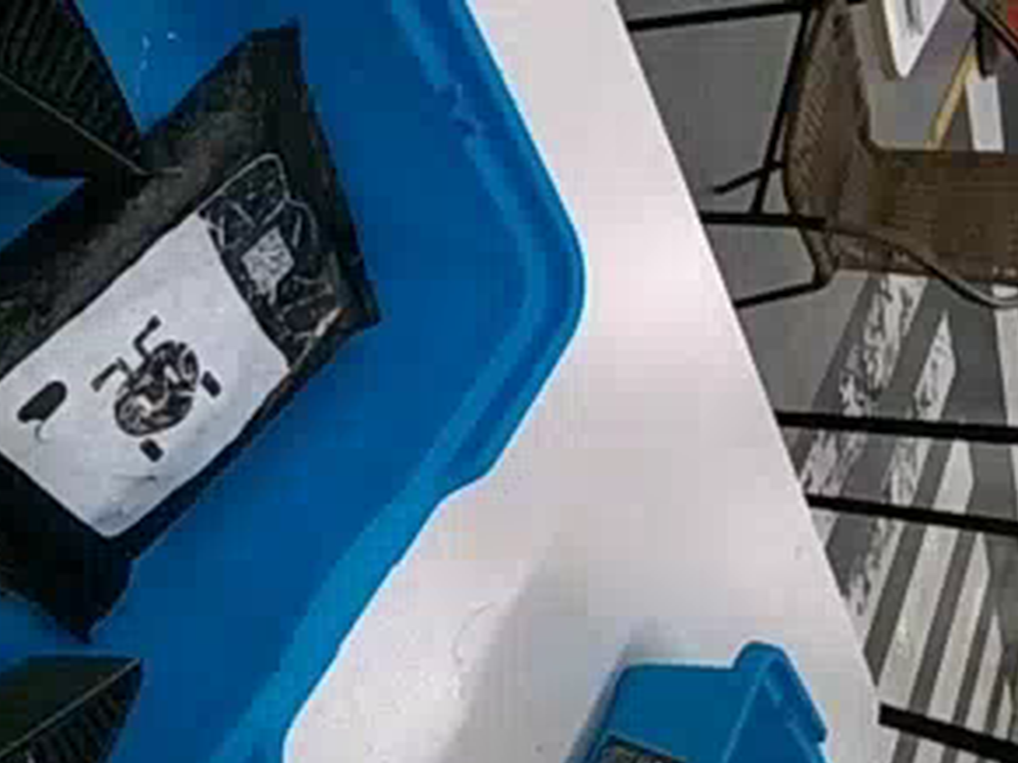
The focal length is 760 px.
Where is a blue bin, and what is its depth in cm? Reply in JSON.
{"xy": [260, 575], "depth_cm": 19.1}
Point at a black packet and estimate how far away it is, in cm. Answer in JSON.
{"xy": [75, 390], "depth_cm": 15.9}
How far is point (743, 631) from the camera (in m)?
0.50
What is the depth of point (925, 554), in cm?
371.2
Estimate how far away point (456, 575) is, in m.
0.31
